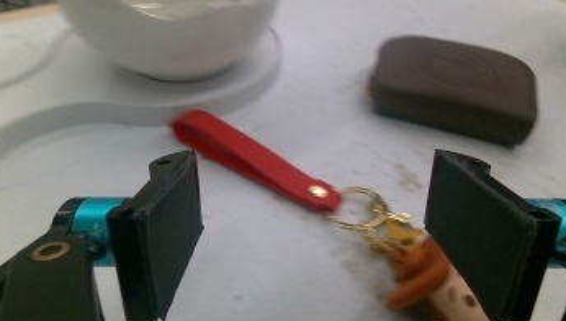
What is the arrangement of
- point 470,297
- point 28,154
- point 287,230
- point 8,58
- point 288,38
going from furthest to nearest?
1. point 288,38
2. point 8,58
3. point 28,154
4. point 287,230
5. point 470,297

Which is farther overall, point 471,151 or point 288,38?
point 288,38

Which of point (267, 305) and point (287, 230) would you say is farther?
point (287, 230)

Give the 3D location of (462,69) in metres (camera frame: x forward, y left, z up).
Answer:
(0.247, -0.124, 0.063)

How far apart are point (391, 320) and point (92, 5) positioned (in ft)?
0.676

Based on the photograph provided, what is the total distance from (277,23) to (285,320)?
28.2cm

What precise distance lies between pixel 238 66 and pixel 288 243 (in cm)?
14.4

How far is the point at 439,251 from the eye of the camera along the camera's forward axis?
0.145 metres

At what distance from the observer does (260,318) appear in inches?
5.63

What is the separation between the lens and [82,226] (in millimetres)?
76

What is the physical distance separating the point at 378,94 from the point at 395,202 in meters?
0.078

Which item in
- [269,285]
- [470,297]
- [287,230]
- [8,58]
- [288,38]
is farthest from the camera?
[288,38]

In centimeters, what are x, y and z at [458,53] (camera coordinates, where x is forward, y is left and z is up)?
(26.3, -13.0, 7.9)

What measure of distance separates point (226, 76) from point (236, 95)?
20 mm

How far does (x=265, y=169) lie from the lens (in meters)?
0.195

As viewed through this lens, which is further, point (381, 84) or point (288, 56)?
point (288, 56)

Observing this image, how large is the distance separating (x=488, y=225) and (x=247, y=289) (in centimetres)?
10.3

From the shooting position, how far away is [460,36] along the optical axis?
352mm

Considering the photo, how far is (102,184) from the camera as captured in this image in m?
0.188

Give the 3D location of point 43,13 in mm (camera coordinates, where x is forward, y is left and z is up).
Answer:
(320, 215, 131)

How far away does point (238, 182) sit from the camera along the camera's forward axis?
19.6 centimetres

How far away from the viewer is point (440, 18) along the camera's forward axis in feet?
1.248

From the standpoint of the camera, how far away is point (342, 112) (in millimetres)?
248
